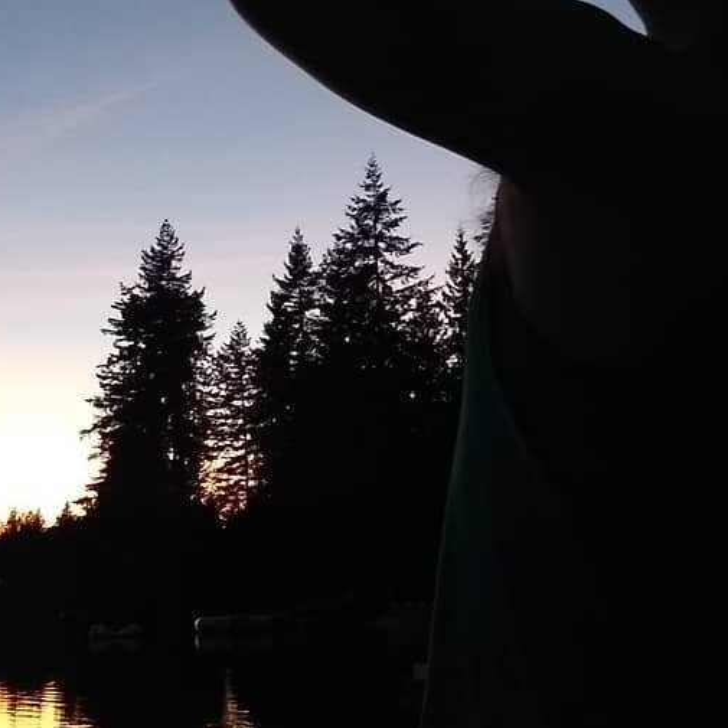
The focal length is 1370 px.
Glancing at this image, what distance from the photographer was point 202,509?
54765mm

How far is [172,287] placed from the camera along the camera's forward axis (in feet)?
188

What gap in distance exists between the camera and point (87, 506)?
2207 inches

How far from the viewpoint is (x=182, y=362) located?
56.5m

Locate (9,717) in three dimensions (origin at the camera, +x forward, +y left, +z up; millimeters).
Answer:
(26590, 6884, -6827)

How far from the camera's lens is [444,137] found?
0.80 m

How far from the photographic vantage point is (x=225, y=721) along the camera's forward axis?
77.7ft

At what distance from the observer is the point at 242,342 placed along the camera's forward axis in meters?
60.3

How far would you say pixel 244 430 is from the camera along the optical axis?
2289 inches

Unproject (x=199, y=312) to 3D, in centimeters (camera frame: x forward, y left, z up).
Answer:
(5745, 695, 220)

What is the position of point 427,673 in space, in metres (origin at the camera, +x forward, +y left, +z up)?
(0.95, -0.04, -0.21)

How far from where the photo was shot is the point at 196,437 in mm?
56691
